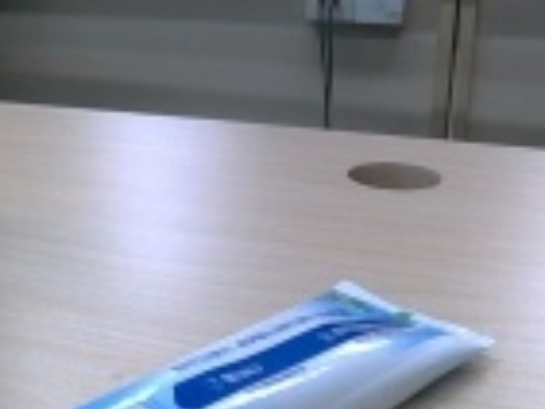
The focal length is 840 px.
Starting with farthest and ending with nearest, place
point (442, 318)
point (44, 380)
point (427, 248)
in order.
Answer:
1. point (427, 248)
2. point (442, 318)
3. point (44, 380)

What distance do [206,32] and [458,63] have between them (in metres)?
0.46

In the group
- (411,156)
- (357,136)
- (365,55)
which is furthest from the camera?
(365,55)

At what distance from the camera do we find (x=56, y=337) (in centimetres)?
27.9

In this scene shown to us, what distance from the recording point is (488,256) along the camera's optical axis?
0.36 m

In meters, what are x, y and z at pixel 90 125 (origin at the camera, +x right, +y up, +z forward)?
(-0.121, 0.052, 0.549)

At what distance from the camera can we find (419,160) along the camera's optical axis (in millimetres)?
491

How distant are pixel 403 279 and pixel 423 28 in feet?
3.98

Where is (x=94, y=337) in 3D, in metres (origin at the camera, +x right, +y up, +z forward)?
(-0.060, -0.045, 0.279)

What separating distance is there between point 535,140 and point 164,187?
120.0 cm

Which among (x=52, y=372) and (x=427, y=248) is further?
(x=427, y=248)

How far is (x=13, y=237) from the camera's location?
1.190 ft

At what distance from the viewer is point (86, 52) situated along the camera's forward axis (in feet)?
5.35

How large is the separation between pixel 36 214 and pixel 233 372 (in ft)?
0.70

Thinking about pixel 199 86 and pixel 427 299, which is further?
pixel 199 86

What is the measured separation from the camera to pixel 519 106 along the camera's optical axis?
4.904 feet

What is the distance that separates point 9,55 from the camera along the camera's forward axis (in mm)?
1680

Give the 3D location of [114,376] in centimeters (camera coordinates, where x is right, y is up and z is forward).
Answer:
(-4.9, -5.3, 25.7)

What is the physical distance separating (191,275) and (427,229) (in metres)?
0.12

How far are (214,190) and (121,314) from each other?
0.14 metres

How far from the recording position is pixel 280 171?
1.523 feet

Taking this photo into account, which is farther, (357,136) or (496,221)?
(357,136)

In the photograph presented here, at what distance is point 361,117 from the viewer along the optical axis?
1554mm
